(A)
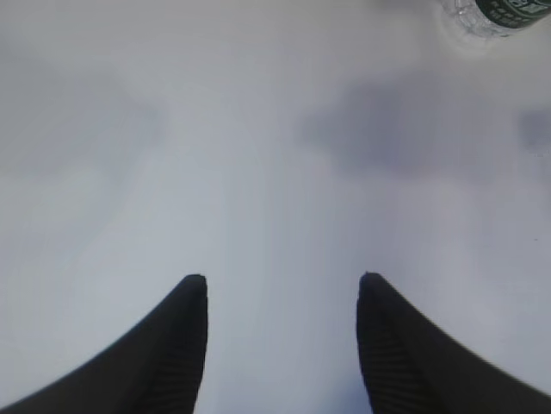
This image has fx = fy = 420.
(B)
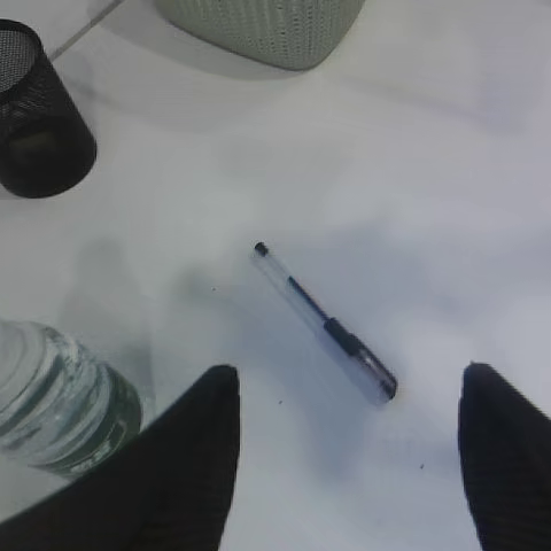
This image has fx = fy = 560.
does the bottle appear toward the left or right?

left

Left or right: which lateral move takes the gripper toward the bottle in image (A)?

right

